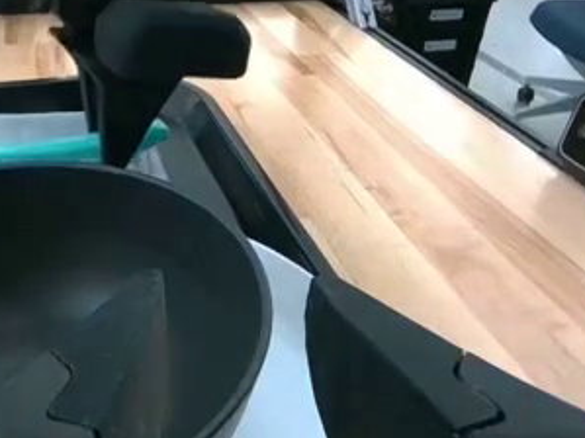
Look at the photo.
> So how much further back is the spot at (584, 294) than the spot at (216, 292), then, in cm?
12.6 centimeters
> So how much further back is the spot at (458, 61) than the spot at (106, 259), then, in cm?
60.5 centimeters
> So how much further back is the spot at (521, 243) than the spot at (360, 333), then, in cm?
29.7 centimeters
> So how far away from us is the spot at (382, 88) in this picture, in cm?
54.5 centimeters
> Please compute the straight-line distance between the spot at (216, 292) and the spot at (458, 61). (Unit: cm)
71.5 centimeters
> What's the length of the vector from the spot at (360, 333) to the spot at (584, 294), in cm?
30.0 centimeters
